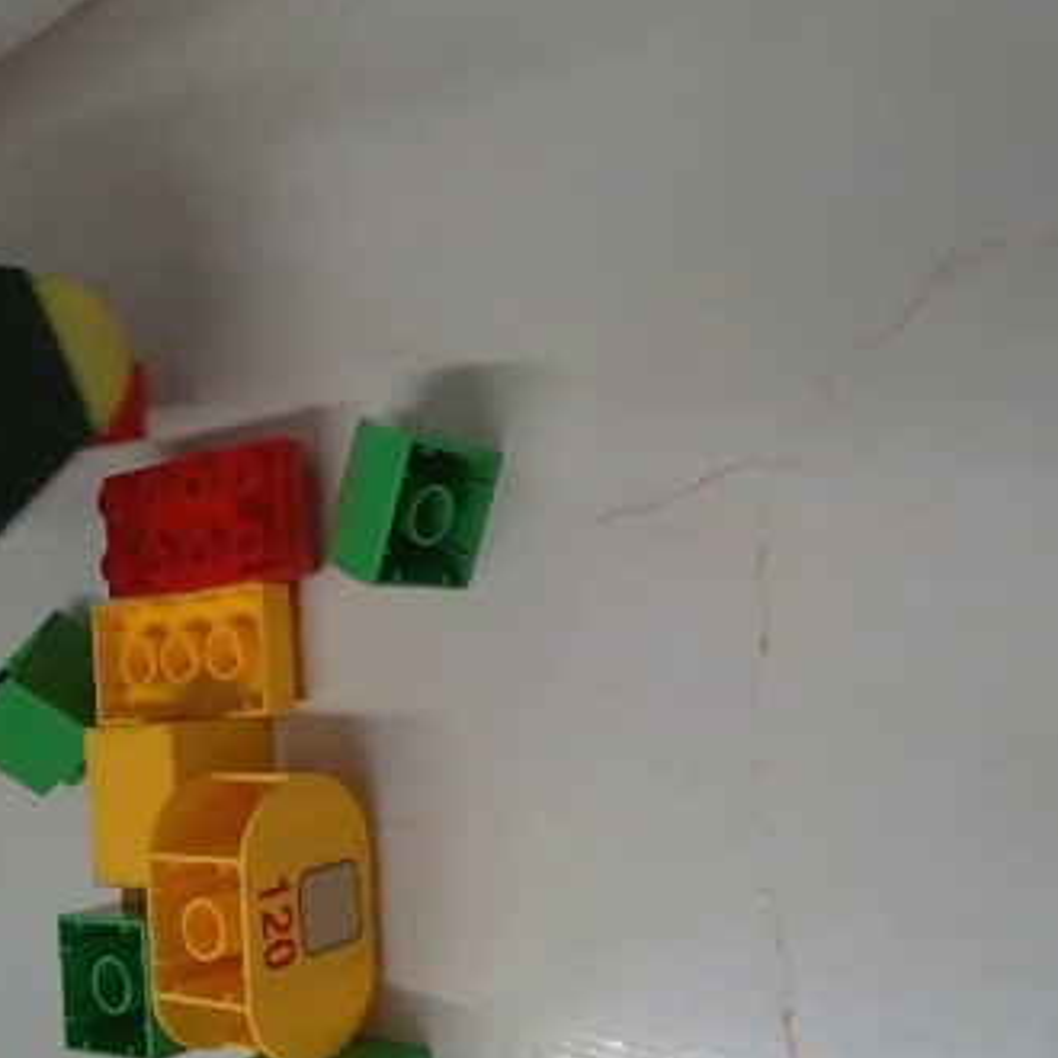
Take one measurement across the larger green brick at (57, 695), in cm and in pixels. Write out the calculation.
Real size: about 3.9 cm
Edges: (5, 775), (88, 650)
Apparent size = sqrt((88 - 5)^2 + (775 - 650)^2) = 150 px
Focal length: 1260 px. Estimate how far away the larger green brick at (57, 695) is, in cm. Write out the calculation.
Distance from the camera = focal length * real size / apparent size = 1260 * 3.9 / 150 = 32.8 cm
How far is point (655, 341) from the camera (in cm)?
25.5
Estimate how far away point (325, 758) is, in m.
0.303
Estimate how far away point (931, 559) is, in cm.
22.5
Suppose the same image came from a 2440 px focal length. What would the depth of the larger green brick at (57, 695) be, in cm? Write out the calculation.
Distance from the camera = focal length * real size / apparent size = 2440 * 3.9 / 150 = 63.4 cm
